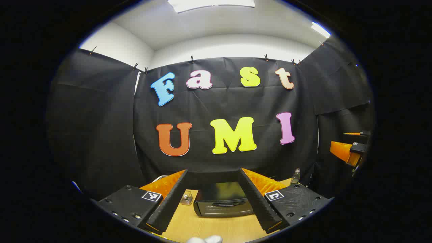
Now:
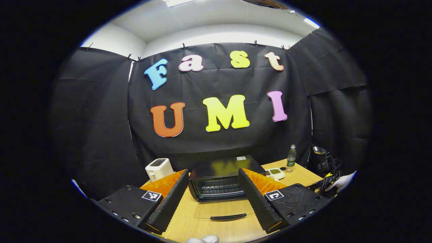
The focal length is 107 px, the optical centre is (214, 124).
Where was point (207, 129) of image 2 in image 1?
[213, 152]
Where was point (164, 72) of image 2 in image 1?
[172, 87]
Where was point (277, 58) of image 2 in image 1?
[288, 74]
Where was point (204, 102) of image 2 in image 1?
[211, 123]
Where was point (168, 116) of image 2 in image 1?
[174, 135]
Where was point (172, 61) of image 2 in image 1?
[180, 76]
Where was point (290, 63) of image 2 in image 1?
[300, 80]
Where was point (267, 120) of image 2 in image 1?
[274, 143]
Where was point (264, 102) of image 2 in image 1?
[272, 124]
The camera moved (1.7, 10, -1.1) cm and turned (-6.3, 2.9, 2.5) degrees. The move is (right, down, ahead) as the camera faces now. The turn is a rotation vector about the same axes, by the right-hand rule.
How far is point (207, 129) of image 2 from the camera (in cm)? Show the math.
In image 1: (213, 152)
Lens distortion: too large to triangulate
Depth ≈ 80.1 cm
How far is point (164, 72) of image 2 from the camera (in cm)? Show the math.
In image 1: (172, 87)
Lens distortion: too large to triangulate
Depth ≈ 79.4 cm
